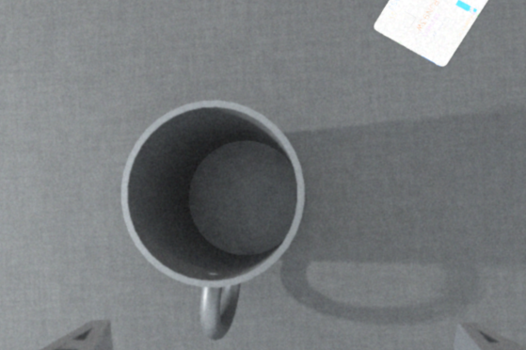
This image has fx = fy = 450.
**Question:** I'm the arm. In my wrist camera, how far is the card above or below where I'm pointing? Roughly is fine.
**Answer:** 97mm up

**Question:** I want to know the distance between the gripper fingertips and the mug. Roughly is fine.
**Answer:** 195mm

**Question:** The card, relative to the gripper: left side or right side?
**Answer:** right

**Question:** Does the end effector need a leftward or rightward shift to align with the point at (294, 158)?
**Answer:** right

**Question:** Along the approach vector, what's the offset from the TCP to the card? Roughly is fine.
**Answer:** 218mm

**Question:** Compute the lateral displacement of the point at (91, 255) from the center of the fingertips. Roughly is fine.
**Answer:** 124mm left

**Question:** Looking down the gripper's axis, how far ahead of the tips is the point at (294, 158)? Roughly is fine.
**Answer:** 90mm

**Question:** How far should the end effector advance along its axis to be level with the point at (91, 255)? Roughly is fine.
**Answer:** 192mm

